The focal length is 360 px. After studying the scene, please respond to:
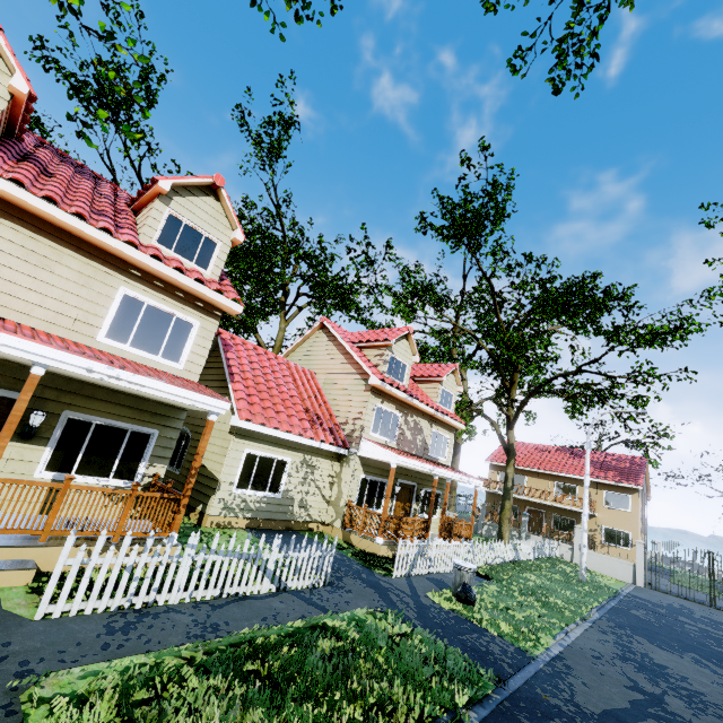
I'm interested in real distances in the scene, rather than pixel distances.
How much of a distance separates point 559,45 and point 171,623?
11304 mm

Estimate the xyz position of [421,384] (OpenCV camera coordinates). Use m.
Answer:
(3.41, 1.31, 20.39)

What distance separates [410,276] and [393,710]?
2458 cm

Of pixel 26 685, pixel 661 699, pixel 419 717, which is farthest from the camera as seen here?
pixel 661 699

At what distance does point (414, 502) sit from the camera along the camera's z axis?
17.6 m

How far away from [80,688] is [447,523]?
14992mm

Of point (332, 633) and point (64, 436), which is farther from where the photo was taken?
point (64, 436)

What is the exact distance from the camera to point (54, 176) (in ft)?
27.2

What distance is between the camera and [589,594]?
14.8m

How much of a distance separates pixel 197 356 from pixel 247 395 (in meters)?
2.97

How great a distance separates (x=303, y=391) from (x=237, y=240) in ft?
22.9

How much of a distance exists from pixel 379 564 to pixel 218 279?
10.1 m

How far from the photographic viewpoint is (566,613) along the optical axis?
11.3 metres

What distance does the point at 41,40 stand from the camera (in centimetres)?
1552

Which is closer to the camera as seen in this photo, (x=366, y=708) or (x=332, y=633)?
(x=366, y=708)

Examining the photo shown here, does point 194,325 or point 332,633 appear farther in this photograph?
point 194,325

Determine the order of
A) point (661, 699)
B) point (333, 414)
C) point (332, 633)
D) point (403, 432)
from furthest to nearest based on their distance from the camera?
1. point (403, 432)
2. point (333, 414)
3. point (661, 699)
4. point (332, 633)

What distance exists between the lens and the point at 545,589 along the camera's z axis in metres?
13.6

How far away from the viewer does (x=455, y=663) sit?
254 inches

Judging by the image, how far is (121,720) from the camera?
3.57 metres

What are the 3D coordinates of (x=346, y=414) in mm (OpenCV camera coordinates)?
(-663, 2284, 15719)

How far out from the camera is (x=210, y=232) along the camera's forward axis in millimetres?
10156

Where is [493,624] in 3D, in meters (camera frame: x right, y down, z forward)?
(3.09, 6.18, 8.50)
